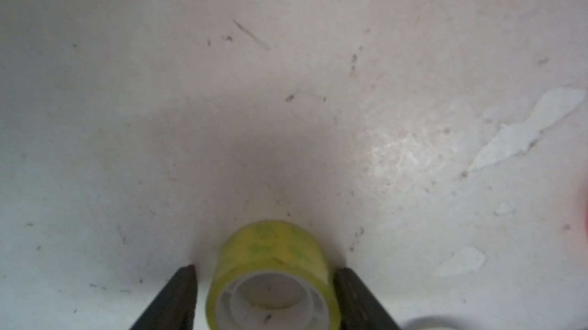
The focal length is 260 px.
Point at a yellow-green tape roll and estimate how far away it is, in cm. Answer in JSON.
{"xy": [272, 312], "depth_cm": 9.8}
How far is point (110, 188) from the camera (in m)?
0.090
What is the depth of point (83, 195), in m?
0.091
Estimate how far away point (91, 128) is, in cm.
8.3
